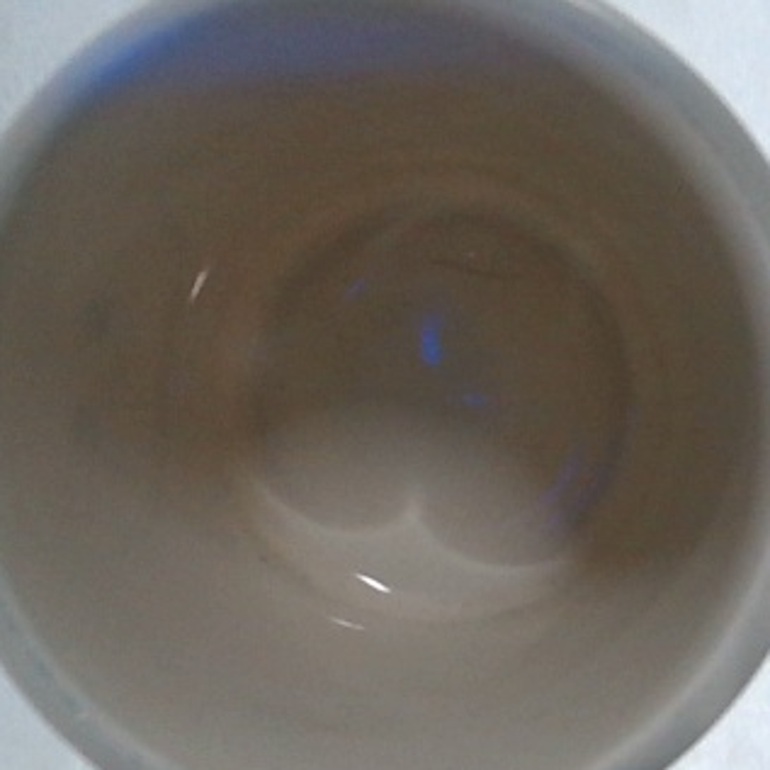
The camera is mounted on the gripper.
the white mug how wide
a: 0.100 m b: 0.349 m c: 0.652 m d: 0.186 m

a: 0.100 m

How far into the scene is the white mug, counting from the camera?
a: 0.180 m b: 0.277 m c: 0.117 m d: 0.427 m

a: 0.180 m

